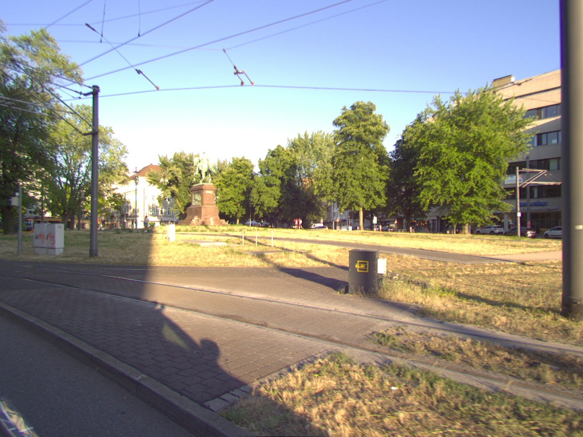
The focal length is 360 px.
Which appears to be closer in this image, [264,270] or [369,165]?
[264,270]

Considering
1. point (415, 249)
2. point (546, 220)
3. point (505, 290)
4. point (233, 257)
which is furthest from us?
point (546, 220)

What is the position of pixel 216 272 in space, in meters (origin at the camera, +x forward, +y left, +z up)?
(11.32, 2.33, -1.64)

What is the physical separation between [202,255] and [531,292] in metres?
11.4

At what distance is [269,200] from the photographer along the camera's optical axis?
2476 inches

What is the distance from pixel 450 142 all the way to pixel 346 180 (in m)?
12.2

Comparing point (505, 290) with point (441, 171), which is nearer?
point (505, 290)

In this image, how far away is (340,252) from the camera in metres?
17.4

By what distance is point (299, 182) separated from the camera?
71311 millimetres

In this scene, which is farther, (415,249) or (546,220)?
(546,220)

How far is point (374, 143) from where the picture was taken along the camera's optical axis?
4342cm

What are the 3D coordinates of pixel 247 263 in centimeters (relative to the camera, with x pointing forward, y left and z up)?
(1342, 161, -163)

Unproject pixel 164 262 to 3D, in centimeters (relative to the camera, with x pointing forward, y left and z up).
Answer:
(1356, 477, -160)

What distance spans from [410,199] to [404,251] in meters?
32.6

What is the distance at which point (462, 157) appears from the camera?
123 ft

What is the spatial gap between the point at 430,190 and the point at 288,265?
1223 inches

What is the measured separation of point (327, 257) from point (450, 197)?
35.0m

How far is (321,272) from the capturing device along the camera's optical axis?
440 inches

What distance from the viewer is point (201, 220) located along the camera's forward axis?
4961 centimetres

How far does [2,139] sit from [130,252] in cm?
2715

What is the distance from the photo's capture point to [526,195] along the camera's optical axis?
6378cm

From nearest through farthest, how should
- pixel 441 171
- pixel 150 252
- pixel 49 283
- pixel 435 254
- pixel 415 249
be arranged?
pixel 49 283
pixel 435 254
pixel 150 252
pixel 415 249
pixel 441 171

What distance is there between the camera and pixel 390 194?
4942 centimetres
